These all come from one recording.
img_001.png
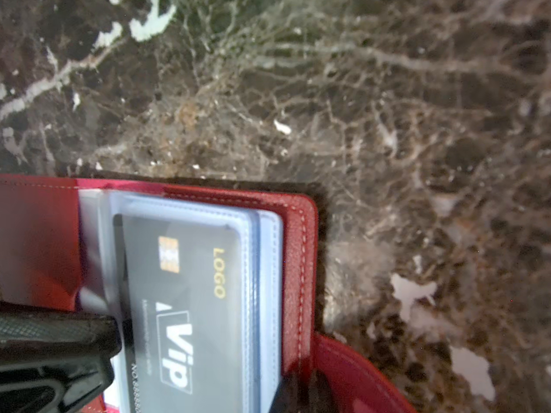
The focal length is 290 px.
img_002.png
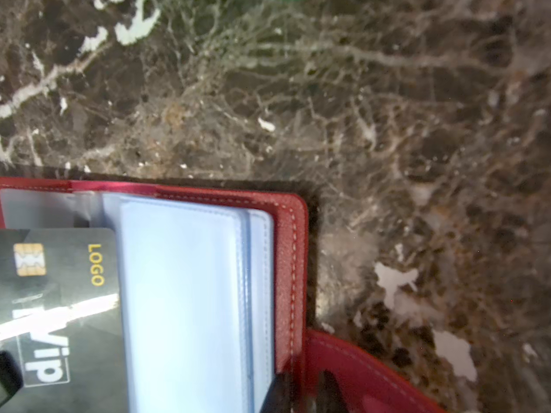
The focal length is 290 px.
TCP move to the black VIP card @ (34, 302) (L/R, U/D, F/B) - 4 inches left, 1 inch up, 1 inch forward.
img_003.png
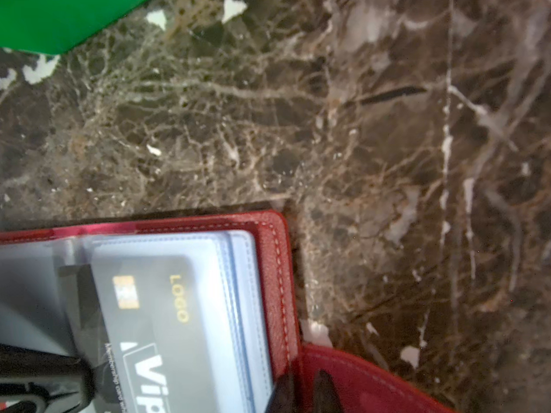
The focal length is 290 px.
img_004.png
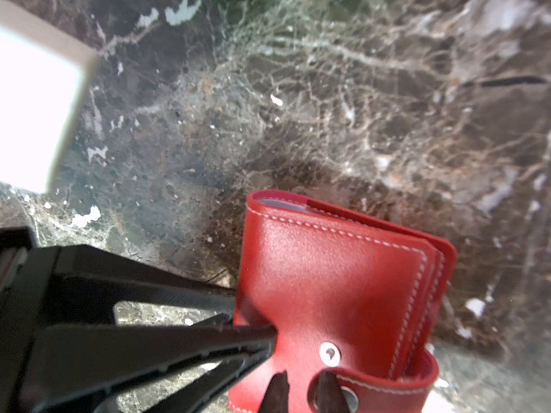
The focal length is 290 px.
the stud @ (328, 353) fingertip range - 1 inch.
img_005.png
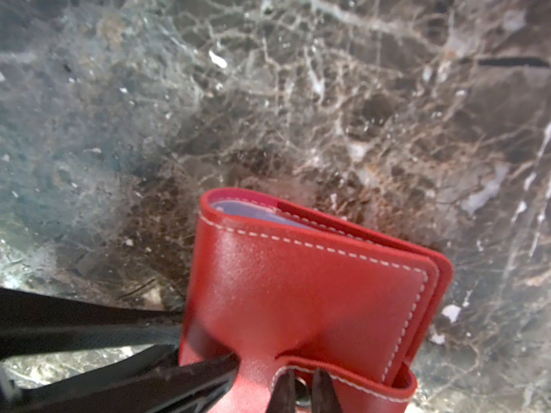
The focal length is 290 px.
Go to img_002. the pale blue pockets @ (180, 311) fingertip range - 2 inches.
